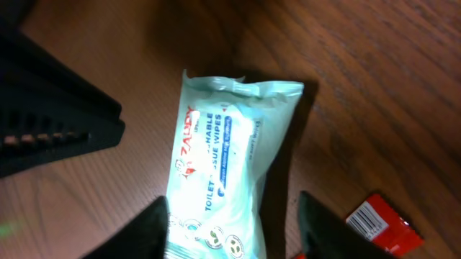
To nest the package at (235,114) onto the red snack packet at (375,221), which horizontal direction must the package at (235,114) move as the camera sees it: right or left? Right.
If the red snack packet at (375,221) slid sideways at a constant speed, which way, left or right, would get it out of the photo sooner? Right.
